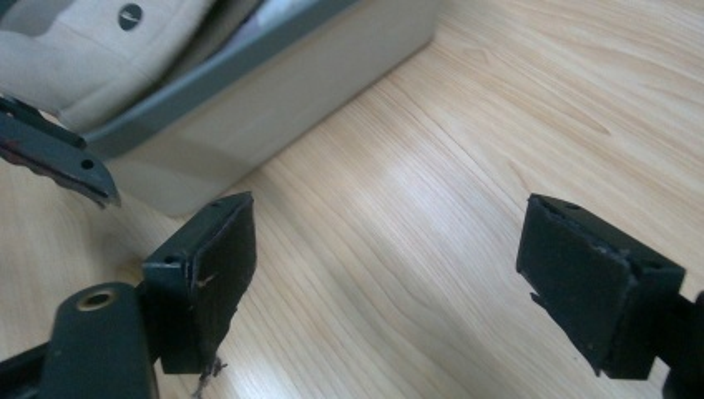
The estimated distance from the bin wall at (274, 100) to the surface at (171, 190) is 0.08 meters.
The z-distance from the camera to the surface at (39, 40) is 0.18 meters.
Behind the bin wall at (274, 100), at a greater camera distance, sits the surface at (474, 117), by 0.03 meters.
Along the camera's viewing axis, the surface at (326, 200) is 0.22 meters out.
